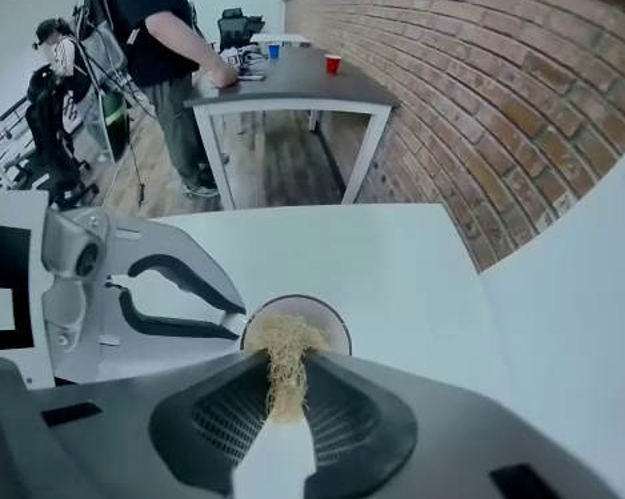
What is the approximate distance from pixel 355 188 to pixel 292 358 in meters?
1.066

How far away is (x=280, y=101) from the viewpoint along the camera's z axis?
0.588m

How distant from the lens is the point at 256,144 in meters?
1.472

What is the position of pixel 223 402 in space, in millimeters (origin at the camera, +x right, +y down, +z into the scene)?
(-32, 58, 60)

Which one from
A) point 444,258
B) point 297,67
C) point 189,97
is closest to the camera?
point 444,258

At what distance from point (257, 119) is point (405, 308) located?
203.7 centimetres

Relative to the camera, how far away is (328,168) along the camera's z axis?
1.413 meters

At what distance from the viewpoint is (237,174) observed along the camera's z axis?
4.235 feet

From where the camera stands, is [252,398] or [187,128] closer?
[252,398]

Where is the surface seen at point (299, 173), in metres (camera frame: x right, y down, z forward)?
(-0.087, -0.532, 1.353)

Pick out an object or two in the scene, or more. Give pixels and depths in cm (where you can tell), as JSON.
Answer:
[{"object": "dark table", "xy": [288, 83], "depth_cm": 61.7}, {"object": "brick wall", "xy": [488, 69]}, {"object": "cup", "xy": [324, 314], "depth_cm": 14.7}]

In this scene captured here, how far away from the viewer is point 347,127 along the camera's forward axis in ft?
3.554

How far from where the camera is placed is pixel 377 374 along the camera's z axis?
0.072 metres

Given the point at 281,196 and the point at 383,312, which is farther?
the point at 281,196

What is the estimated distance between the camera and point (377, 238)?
0.294 m

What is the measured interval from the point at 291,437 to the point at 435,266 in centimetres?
29.4

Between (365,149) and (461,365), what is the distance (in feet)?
2.844

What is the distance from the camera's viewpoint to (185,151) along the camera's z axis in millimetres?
865
